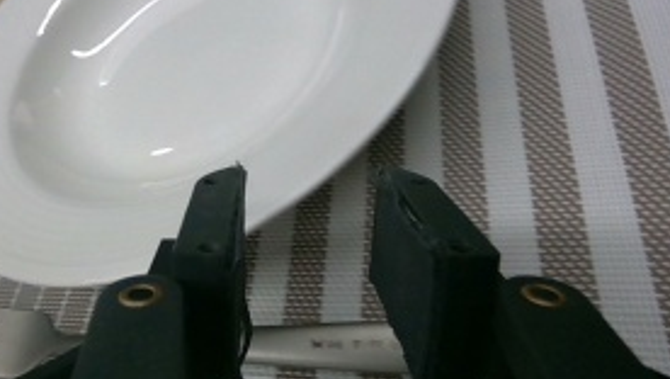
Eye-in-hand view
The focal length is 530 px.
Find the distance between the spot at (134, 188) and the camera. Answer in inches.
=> I'd estimate 7.3 inches.
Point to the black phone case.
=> No black phone case in view, so I can't say.
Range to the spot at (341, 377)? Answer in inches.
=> The camera is 5.6 inches from the spot at (341, 377).
